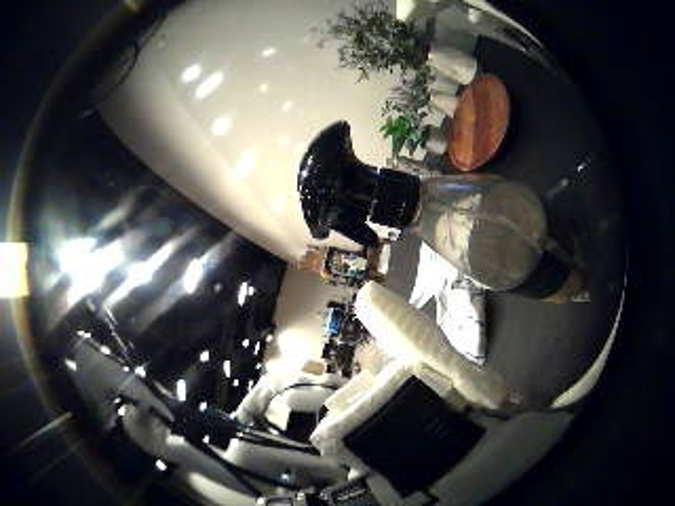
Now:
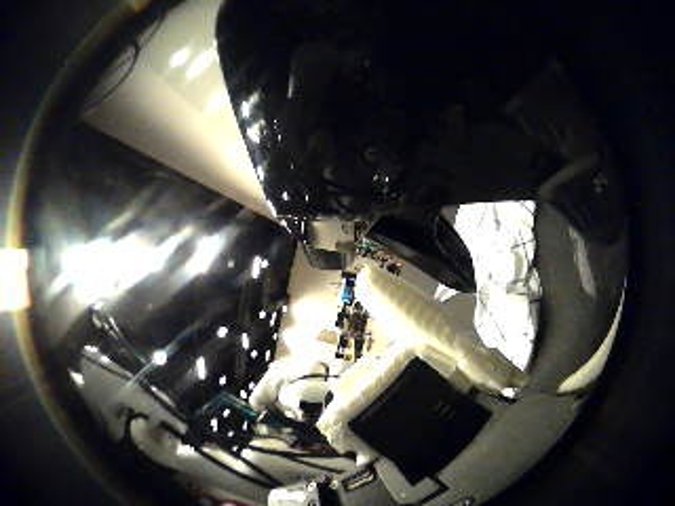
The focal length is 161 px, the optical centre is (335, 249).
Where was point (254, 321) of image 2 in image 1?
[237, 349]
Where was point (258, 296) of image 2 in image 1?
[242, 323]
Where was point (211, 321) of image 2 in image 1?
[194, 344]
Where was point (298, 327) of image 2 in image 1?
[282, 359]
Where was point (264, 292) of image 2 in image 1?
[249, 320]
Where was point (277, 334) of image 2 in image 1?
[260, 364]
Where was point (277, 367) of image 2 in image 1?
[266, 380]
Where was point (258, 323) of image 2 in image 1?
[241, 352]
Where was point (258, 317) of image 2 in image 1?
[241, 345]
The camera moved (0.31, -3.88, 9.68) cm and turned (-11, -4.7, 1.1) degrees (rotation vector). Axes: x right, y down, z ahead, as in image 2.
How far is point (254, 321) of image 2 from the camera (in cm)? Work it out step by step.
Same point in image 1: (237, 349)
Lens distortion: too large to triangulate
Estimated depth ≈ 465.8 cm
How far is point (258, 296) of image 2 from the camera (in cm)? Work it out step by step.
Same point in image 1: (242, 323)
Lens distortion: too large to triangulate
Estimated depth ≈ 474.6 cm
